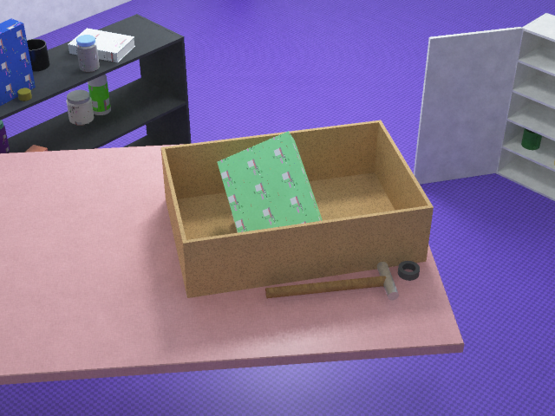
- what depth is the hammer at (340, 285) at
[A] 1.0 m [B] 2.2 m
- [B]
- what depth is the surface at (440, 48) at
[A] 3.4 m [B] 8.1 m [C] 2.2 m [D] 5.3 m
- [A]
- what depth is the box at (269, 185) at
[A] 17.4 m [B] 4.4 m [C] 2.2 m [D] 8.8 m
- [C]
